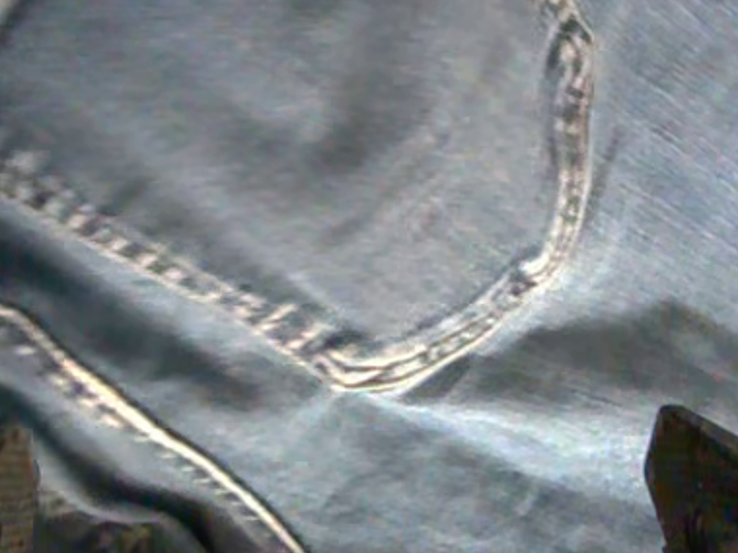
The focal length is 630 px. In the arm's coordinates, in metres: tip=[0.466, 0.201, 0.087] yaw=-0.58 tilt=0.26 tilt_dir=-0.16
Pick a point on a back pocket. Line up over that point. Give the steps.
Back pocket: at (308, 123)
Spot straight below the gripper: (277, 263)
Gap right in the picture ≈ 0.009 m
Gap up in the picture ≈ 0.033 m
Picture right, in the arm's axes = (cos(yaw), sin(yaw)) = (cos(-0.58), sin(-0.58)) = (0.836, -0.548)
Picture up, in the arm's axes = (-sin(yaw), cos(yaw)) = (0.548, 0.836)
Move = gap right * picture right + gap up * picture up = 0.009 * (0.836, -0.548) + 0.033 * (0.548, 0.836) = (0.026, 0.023) m
New position = tip + move = (0.466, 0.201) + (0.026, 0.023) = (0.492, 0.224) m
Length of the move = sqrt(0.026^2 + 0.023^2) = 0.035 m
Lined up to begin with (within 0.02 m)? 0.035 >= 0.02, so no
